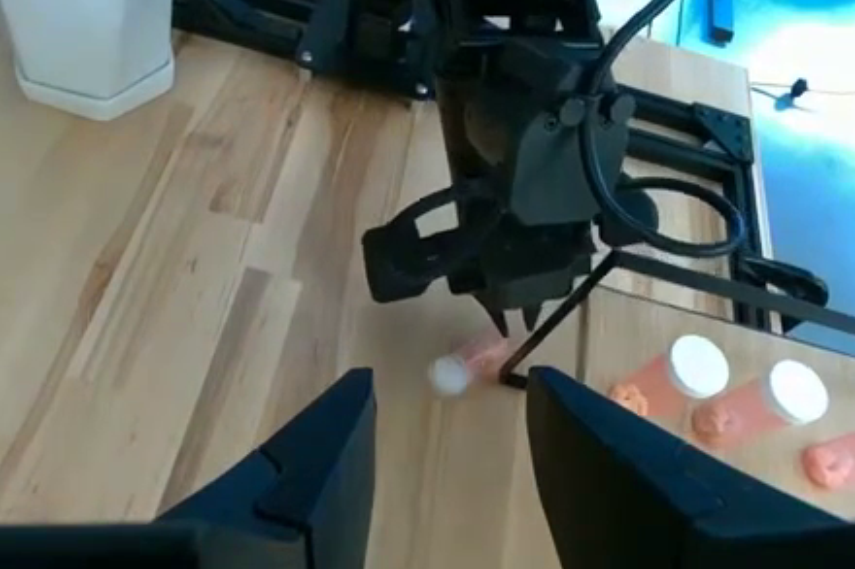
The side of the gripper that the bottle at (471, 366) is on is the right.
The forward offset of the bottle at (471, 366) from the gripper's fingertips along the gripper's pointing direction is 329 mm.
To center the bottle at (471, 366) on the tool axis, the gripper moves 42 mm right and 170 mm down.
